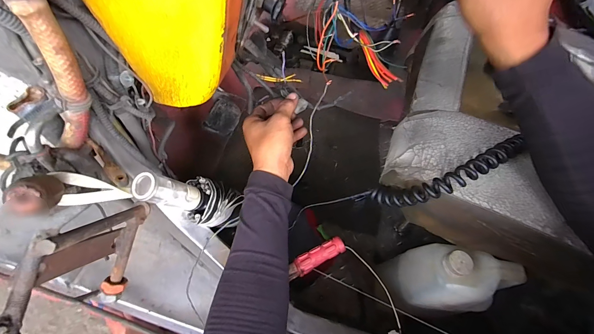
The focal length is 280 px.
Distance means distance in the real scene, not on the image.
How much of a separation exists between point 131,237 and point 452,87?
531 mm

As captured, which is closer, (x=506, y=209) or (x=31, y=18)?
(x=31, y=18)

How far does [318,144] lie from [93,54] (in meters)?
0.55

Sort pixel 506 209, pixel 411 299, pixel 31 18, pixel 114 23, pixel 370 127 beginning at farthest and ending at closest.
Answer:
pixel 370 127 → pixel 411 299 → pixel 506 209 → pixel 114 23 → pixel 31 18

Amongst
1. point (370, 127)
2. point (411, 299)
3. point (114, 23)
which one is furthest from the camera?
point (370, 127)

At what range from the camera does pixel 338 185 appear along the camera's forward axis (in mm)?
731

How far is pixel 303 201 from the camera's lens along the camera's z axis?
2.189 feet

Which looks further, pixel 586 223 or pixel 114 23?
pixel 586 223

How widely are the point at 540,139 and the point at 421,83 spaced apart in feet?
0.77

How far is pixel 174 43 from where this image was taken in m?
0.24

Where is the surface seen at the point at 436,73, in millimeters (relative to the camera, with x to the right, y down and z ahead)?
(230, -154, 461)

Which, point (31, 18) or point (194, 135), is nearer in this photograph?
point (31, 18)

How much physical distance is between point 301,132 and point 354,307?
1.193ft

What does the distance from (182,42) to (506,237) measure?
0.41m

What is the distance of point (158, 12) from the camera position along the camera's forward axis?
0.22 metres

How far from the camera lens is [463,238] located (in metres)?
0.37

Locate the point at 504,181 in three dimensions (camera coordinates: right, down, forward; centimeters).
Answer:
(24.6, 1.7, 33.2)

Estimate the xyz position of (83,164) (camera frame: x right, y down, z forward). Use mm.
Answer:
(-207, -2, 271)

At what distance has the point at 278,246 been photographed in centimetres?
33.3

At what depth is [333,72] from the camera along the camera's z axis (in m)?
1.06

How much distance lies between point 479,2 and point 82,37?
13.28 inches

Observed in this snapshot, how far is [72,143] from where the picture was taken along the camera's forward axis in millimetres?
270

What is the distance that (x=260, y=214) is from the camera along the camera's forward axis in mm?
332
